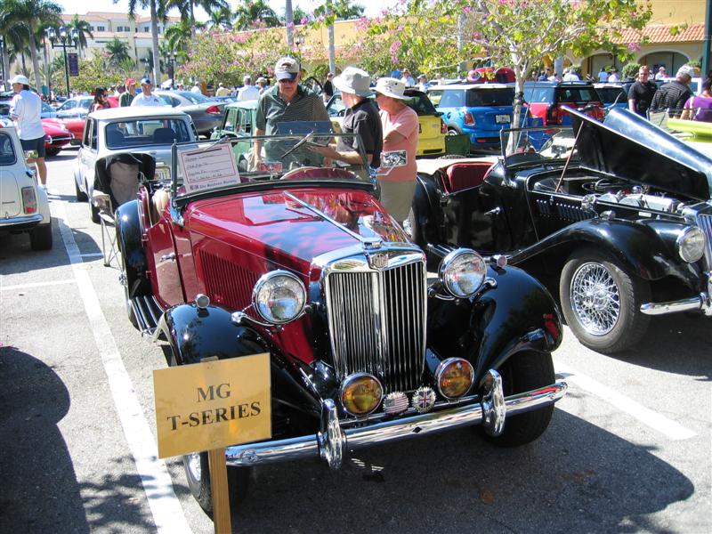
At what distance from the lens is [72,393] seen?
474 cm

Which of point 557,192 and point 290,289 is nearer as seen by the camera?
point 290,289

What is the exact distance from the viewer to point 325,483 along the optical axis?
3658 mm

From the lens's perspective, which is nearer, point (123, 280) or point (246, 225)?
point (246, 225)

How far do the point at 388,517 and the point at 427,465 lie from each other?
0.52m

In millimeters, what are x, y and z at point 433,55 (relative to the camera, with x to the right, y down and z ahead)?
(1478, -4012, 13367)

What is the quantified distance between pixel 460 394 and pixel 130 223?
3.56 metres

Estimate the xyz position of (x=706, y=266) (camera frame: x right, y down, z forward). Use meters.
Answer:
(2.47, 0.00, 4.97)

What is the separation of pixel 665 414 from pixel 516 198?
8.70ft

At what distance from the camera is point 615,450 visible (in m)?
3.90

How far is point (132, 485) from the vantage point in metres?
3.65

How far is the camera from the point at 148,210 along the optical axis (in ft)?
18.6

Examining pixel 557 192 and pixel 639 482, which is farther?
pixel 557 192

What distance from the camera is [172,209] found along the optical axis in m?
4.63

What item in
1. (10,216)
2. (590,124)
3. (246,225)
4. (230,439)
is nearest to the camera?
(230,439)

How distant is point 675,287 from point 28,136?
1015 centimetres

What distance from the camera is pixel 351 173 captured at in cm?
473

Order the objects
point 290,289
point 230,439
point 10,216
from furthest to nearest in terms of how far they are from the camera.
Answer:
point 10,216 → point 290,289 → point 230,439

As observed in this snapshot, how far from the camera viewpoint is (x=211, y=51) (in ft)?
114

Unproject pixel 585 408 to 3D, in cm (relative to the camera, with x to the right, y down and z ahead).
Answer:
(144, 89, 443)

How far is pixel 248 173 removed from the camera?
4680mm

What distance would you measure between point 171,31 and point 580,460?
66199mm

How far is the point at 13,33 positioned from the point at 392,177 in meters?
65.8
